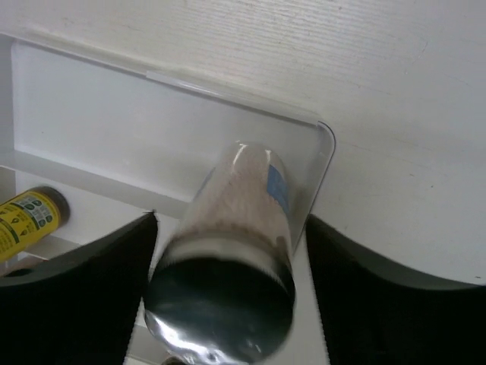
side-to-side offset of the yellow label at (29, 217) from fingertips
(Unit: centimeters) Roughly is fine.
Looks like 17 centimeters to the left.
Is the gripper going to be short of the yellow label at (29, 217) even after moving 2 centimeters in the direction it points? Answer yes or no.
Yes.
